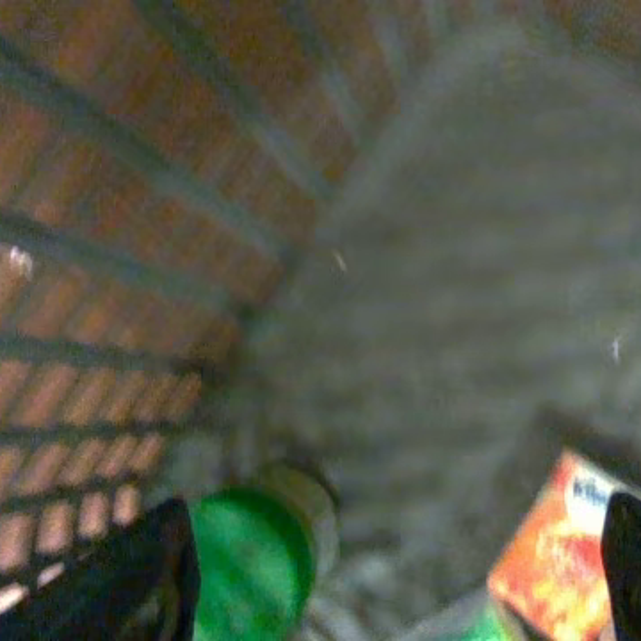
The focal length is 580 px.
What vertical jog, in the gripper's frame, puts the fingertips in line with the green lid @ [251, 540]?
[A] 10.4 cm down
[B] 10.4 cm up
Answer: A
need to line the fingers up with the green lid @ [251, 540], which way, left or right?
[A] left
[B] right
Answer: A
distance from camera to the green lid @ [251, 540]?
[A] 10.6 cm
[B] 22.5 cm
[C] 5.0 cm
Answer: B
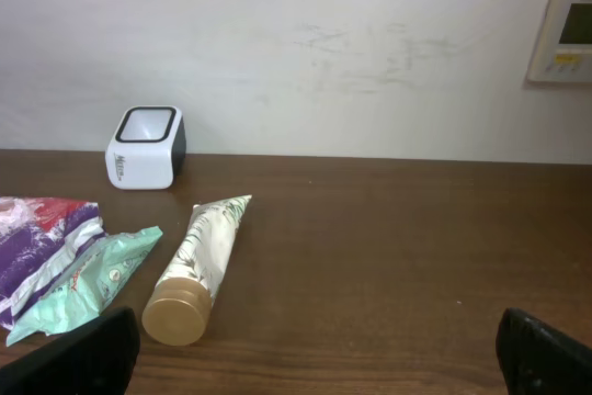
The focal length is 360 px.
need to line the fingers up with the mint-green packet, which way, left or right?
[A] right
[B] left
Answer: B
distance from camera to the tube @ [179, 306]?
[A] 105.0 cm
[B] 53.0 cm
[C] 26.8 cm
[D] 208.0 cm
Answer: C
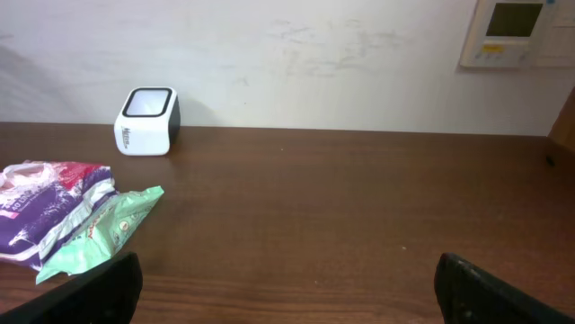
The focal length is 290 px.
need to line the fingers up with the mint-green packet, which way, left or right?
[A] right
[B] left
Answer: B
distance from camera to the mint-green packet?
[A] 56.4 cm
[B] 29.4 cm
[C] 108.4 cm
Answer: B
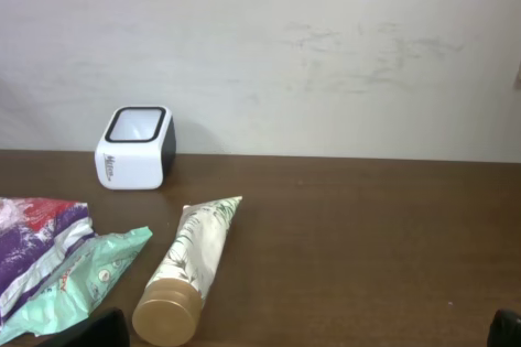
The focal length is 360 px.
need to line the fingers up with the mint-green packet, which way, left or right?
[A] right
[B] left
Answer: B
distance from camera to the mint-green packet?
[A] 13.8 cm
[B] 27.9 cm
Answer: B
